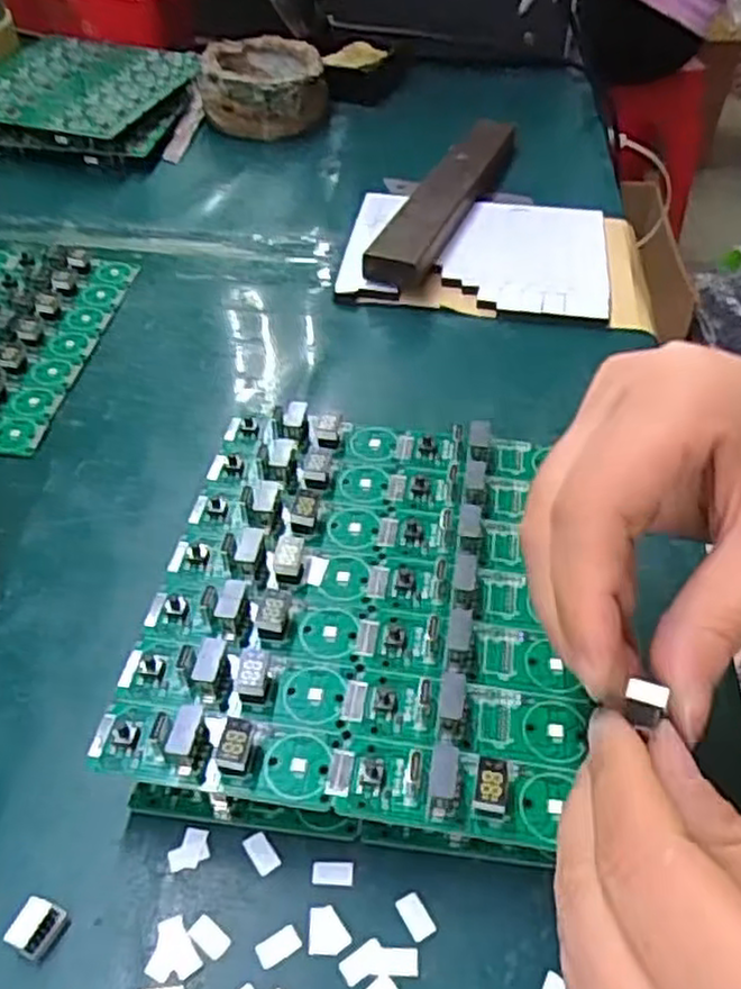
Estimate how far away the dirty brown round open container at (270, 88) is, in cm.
56.7
